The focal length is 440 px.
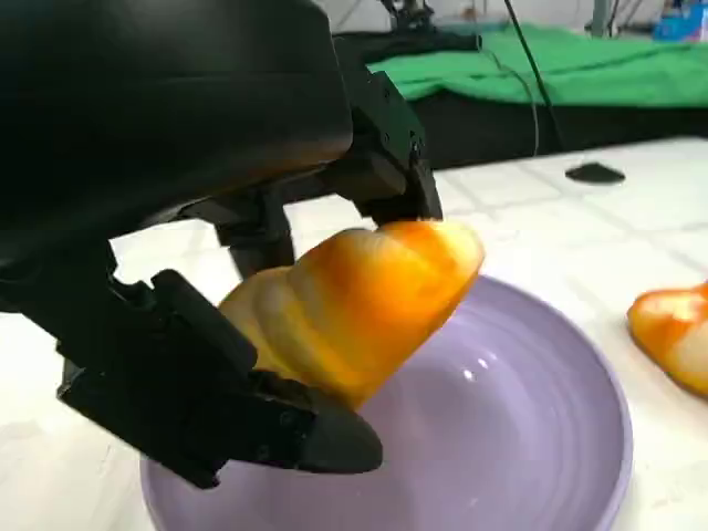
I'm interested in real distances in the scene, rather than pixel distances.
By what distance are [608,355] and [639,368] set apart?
1.5cm

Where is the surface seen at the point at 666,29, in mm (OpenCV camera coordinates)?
(552, -431, 776)

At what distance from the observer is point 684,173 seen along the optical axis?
1.445ft

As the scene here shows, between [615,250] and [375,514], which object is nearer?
[375,514]

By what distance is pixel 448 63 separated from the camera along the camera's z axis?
579 mm

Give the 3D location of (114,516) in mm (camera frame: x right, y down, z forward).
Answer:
(-99, 101, 174)

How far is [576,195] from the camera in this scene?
41.4 centimetres

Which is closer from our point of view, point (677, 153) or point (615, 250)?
point (615, 250)

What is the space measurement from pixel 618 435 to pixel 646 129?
1.606ft

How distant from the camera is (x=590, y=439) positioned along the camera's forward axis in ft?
0.567

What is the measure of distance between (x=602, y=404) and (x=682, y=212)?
10.74 inches

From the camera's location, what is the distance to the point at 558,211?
1.266 feet

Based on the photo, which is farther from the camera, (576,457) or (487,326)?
(487,326)

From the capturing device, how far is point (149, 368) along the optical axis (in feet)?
0.261

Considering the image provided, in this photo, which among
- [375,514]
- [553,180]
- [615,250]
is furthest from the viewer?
[553,180]

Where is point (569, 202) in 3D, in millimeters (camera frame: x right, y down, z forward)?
(193, -60, 401)

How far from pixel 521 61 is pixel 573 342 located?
1.554 feet

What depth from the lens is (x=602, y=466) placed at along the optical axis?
160 mm

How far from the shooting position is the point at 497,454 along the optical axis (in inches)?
7.12

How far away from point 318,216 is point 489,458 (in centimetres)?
29.5

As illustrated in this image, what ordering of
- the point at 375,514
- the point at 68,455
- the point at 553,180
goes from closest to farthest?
the point at 375,514, the point at 68,455, the point at 553,180

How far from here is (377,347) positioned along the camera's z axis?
0.375 feet

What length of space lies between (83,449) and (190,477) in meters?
0.160
